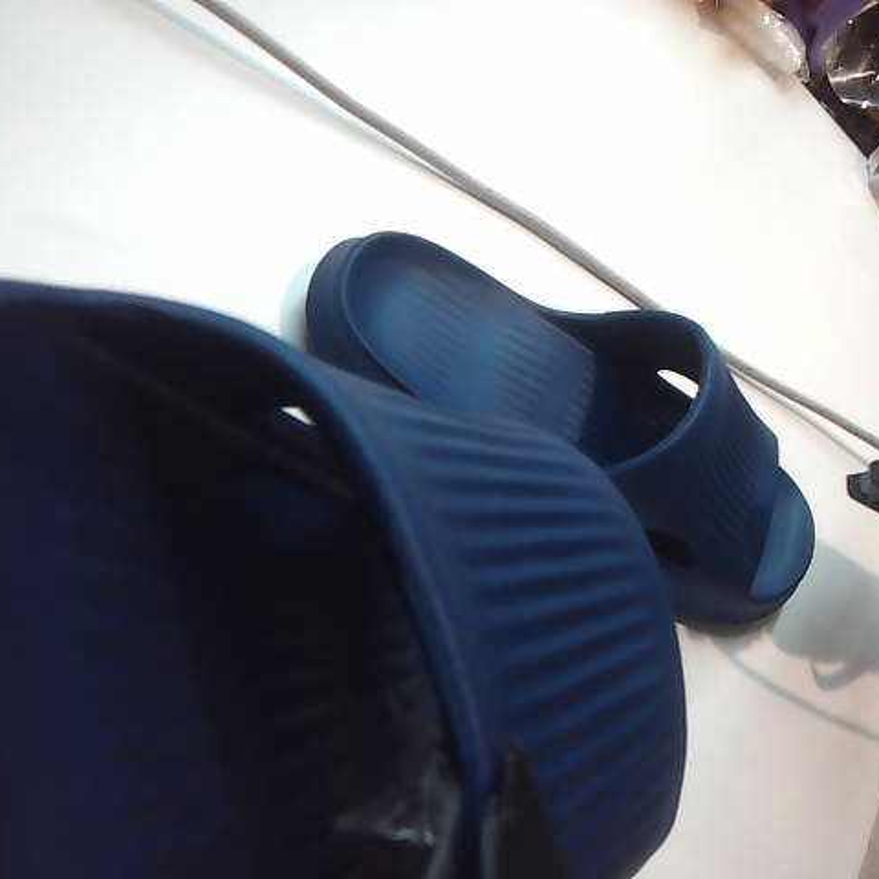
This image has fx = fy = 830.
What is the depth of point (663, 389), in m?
0.419
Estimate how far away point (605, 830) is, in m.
0.125
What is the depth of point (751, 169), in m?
0.660
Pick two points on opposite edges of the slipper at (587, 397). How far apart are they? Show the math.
Real size ≈ 26.9 cm
Opposite edges: (367, 238), (810, 559)
Size in pixels = √((810 − 367)² + (559 − 238)²) = 547 px
